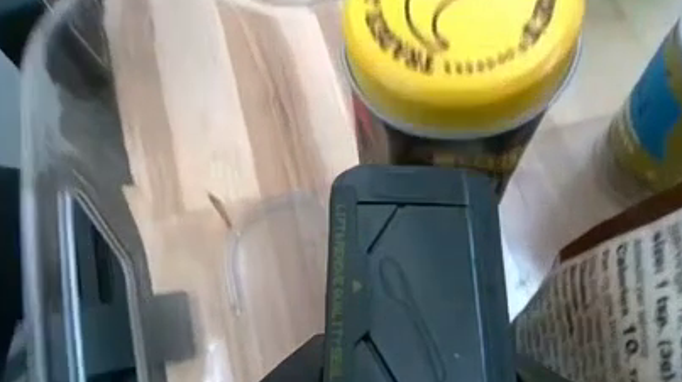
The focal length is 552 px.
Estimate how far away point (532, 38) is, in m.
0.102
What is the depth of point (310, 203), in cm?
22.0
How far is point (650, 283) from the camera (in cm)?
10.4
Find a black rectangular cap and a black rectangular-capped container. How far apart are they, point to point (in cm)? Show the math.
Black rectangular cap: pixel (345, 367), depth ≈ 8.1 cm
Black rectangular-capped container: pixel (420, 327), depth ≈ 8.4 cm
Gap in the image plane ≈ 1.3 cm
Depth gap = 8.4 − 8.1 = 0.3 cm
Distance = √(gap in the image plane² + depth gap²) = √(1.3² + 0.3²) = 1.3 cm
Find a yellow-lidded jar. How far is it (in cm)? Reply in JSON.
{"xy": [457, 38], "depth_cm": 10.3}
